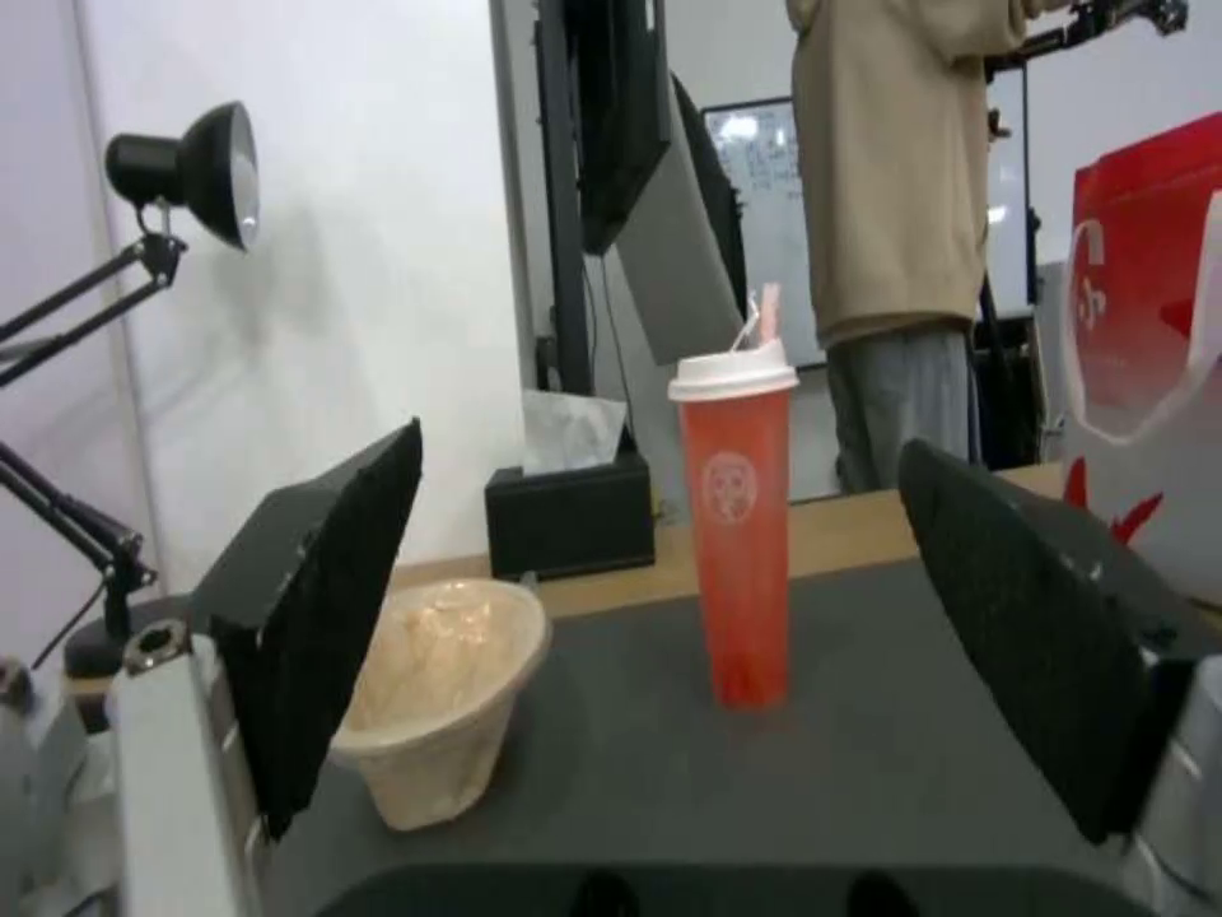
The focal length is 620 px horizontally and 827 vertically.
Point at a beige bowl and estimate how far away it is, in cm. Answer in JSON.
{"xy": [456, 647], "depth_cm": 48.0}
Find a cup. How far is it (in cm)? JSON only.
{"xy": [732, 396], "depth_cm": 39.7}
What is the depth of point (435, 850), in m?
0.34
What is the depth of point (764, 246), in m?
2.99
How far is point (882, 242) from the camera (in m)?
1.22
